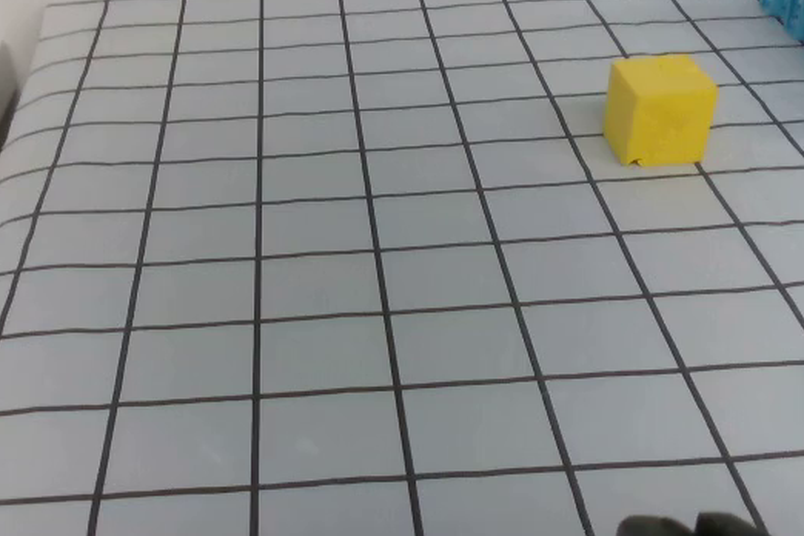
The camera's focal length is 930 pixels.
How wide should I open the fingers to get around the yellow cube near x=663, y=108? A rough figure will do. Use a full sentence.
The physical width of the yellow cube near x=663, y=108 comes out to 5 cm.
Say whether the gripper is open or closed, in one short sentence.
Only dark tips show at the bottom edge, so I can't tell for sure whether the gripper is open or closed.
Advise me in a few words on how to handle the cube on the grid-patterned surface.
Grip opposite sides gently.
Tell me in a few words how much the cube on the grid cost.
Can't tell from the photo.
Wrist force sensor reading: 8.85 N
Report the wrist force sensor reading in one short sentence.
The wrist force sensor reads 8.85 N.
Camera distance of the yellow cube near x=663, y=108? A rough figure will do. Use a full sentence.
The estimated depth of the yellow cube near x=663, y=108 from the camera is 43 cm.
